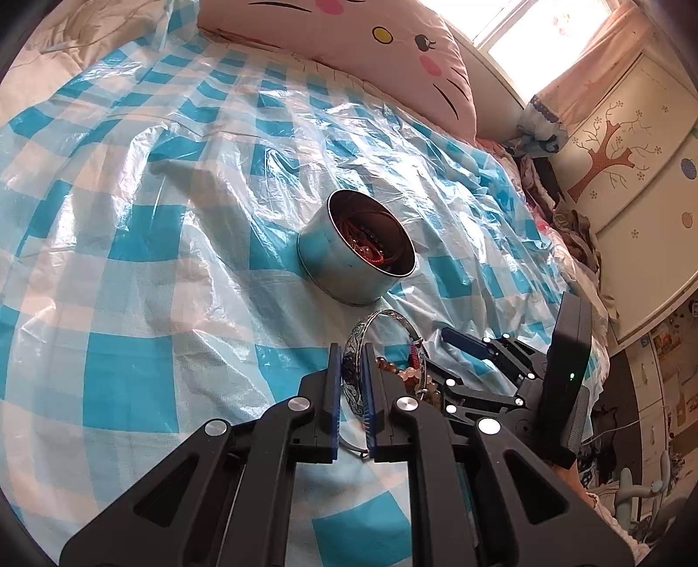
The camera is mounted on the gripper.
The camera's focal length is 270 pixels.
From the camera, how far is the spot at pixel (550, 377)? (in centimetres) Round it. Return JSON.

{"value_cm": 12}

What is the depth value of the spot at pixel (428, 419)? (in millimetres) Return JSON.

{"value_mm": 69}

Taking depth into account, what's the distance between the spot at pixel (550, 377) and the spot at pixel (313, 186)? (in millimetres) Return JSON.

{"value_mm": 279}

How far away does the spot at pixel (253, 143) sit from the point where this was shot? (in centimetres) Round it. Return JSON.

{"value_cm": 26}

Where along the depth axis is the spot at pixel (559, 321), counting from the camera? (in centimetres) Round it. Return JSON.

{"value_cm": 12}

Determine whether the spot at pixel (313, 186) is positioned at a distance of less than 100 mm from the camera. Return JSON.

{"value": false}

